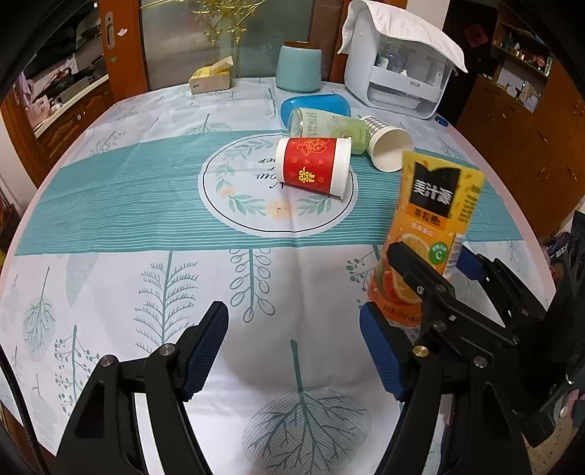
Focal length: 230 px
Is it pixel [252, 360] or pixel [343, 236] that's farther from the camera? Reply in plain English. Pixel [343, 236] is the more distant one.
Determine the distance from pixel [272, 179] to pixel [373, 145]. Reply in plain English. 6 inches or so.
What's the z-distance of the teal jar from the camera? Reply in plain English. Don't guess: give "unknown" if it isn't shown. Looks like 16 inches.
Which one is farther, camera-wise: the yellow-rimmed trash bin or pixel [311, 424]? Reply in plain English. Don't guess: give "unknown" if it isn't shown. unknown
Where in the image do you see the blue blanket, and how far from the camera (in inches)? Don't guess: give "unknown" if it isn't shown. unknown
